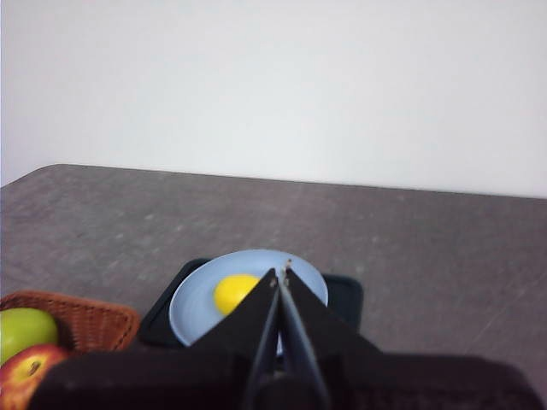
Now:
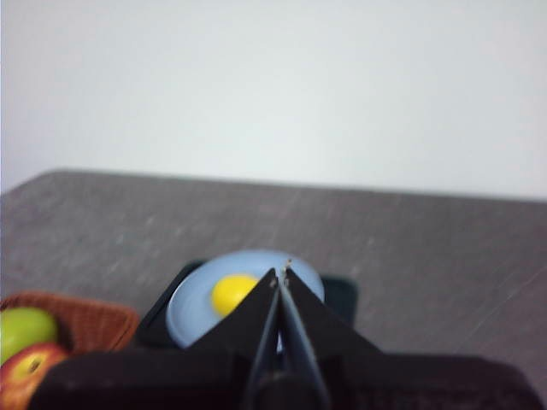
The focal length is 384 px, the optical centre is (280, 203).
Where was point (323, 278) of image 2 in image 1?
[326, 277]
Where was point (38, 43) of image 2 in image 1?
[36, 37]
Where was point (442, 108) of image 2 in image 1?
[447, 104]
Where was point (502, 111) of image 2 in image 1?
[509, 108]
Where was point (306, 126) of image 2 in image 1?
[309, 122]
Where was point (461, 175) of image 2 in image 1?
[465, 173]
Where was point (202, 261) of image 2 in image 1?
[202, 260]
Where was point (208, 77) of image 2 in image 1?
[209, 71]
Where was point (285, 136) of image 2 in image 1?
[287, 132]
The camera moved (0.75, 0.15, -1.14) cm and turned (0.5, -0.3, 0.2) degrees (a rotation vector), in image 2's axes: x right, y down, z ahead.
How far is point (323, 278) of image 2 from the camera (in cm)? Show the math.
In image 1: (326, 277)
Lens distortion: small
Without the rotation = (326, 277) rotated by (-0.5, 0.3, -0.2) degrees = (328, 280)
Disparity in x = 328 - 323 = 5 px, too small to triangulate
Depth ≈ 56.4 cm
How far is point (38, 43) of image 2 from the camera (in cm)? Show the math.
In image 1: (36, 37)
Lens distortion: small
Without the rotation = (36, 37) rotated by (-0.5, 0.3, -0.2) degrees = (39, 42)
Disparity in x = 39 - 38 = 1 px, too small to triangulate
Depth ≈ 87.5 cm
